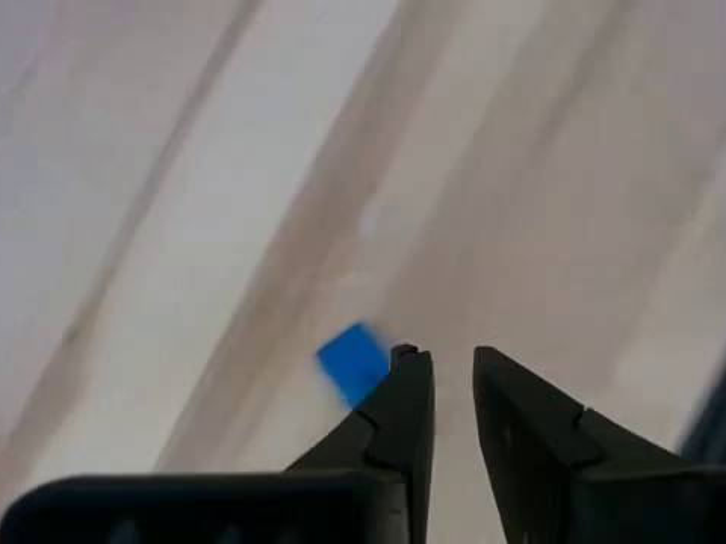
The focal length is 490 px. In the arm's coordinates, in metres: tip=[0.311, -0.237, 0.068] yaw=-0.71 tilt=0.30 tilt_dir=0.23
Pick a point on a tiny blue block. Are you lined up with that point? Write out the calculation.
Tiny blue block: pixel (353, 363)
Where the gripper would land: (395, 306)
Error right in the image ≈ -0.016 m
Error up in the image ≈ -0.019 m
Image right, in the arm's axes = (cos(yaw), sin(yaw)) = (cos(-0.71), sin(-0.71)) = (0.758, -0.652)
Image up, in the arm's axes = (-sin(yaw), cos(yaw)) = (0.652, 0.758)
Move = error right × image right + error up × image up = -0.016 × (0.758, -0.652) + (-0.019) × (0.652, 0.758) = (-0.025, -0.004) m
New position = tip + move = (0.311, -0.237) + (-0.025, -0.004) = (0.286, -0.241) m
Length of the move = √((-0.025)² + (-0.004)²) = 0.025 m
Lined up (within 0.02 m)? 0.025 ≥ 0.02, so no
